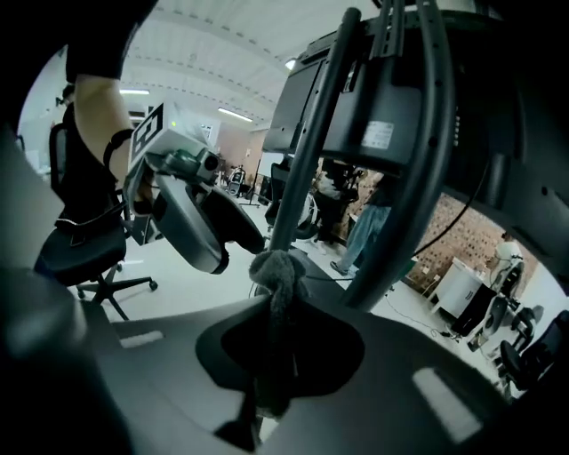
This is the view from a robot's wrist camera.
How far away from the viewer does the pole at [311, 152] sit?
approx. 0.23 m

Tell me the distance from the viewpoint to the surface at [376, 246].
approx. 0.16 m

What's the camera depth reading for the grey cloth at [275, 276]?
approx. 0.10 m

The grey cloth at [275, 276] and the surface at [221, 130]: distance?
approx. 6.34 m

